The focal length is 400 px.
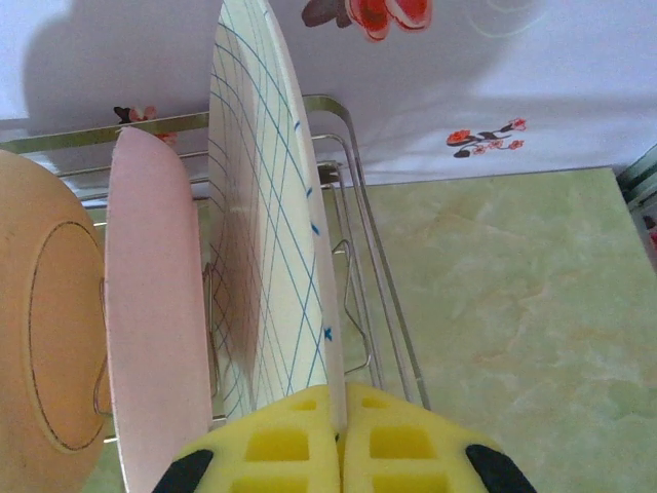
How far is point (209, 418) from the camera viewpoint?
0.166m

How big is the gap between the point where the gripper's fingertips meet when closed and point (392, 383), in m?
0.230

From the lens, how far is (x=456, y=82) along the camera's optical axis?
10.61 inches

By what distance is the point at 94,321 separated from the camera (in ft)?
0.731

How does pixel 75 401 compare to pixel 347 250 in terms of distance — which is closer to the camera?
pixel 75 401

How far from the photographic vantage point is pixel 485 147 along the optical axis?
1.110 ft

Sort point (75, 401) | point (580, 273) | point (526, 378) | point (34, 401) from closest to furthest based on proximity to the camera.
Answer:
point (34, 401), point (75, 401), point (526, 378), point (580, 273)

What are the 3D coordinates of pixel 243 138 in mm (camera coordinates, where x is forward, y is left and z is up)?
(164, 36, 45)

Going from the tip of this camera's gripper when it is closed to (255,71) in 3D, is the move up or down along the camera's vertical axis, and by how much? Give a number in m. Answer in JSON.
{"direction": "up", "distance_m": 0.095}

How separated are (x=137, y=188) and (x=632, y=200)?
44.1 centimetres

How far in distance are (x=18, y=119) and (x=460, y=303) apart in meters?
0.350

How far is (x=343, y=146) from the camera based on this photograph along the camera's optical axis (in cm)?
29.5

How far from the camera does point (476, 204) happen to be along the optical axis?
0.366 metres

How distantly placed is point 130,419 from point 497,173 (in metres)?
0.354

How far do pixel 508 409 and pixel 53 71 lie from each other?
381 millimetres

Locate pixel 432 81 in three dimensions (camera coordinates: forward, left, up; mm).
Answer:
(267, -68, 111)

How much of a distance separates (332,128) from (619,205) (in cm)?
27.9

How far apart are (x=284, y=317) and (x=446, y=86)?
0.710 feet

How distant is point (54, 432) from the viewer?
0.174 metres

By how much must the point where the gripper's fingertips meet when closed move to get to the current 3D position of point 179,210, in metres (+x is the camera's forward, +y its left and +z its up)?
(0.073, 0.065, 0.052)

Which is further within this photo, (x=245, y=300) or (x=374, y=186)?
(x=374, y=186)

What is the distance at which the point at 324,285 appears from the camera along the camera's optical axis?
7.0 cm

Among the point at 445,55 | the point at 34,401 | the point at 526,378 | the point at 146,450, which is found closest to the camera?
the point at 146,450

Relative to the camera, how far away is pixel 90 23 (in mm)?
210

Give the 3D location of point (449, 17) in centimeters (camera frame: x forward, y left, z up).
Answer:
(22.5, -6.7, 13.0)

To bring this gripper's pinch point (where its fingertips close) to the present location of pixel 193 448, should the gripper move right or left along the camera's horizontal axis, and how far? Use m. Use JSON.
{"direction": "left", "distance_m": 0.024}

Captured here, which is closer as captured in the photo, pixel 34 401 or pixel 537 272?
pixel 34 401
